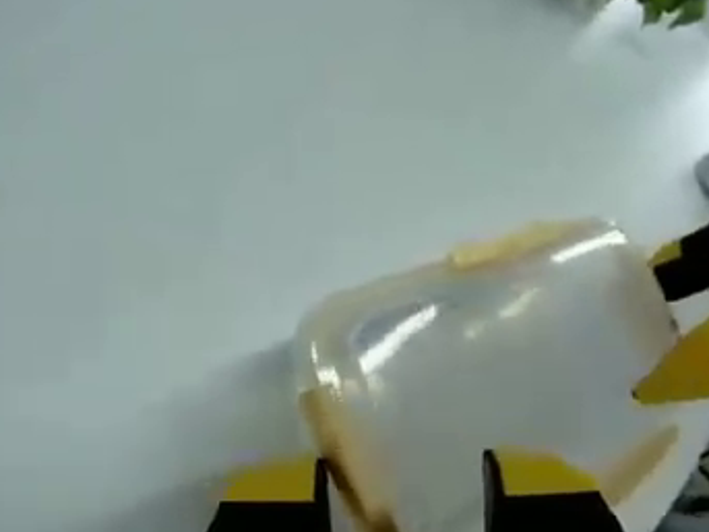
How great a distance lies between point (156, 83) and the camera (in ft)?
0.71

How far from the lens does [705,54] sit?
0.82 m

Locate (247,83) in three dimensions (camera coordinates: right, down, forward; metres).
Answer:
(-0.066, -0.105, 0.238)

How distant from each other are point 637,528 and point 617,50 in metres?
0.58

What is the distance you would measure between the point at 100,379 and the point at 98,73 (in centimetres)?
17.0

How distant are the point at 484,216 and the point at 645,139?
11.73 inches

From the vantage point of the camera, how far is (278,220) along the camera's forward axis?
21.2 centimetres

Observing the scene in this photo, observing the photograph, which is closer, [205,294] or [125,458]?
[125,458]

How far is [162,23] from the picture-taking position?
0.23 m

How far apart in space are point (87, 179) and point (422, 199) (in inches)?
7.20

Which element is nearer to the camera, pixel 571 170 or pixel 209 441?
pixel 209 441

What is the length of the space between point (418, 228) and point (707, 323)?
155 mm

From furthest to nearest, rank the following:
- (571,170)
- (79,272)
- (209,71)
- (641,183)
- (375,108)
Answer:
(641,183) > (571,170) > (375,108) > (209,71) > (79,272)

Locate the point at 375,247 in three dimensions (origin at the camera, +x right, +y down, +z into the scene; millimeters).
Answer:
(11, -10, 225)

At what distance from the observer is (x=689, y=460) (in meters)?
0.24

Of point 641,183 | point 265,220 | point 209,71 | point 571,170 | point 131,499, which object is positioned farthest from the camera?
point 641,183

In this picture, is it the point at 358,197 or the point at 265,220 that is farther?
the point at 358,197

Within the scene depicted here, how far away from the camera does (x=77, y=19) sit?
21.4 cm

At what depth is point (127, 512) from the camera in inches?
5.48

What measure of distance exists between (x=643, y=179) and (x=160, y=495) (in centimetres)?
45.3

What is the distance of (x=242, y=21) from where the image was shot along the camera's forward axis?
0.843 feet

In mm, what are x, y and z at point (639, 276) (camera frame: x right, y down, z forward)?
(136, 6, 179)

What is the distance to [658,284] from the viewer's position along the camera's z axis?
19.0cm
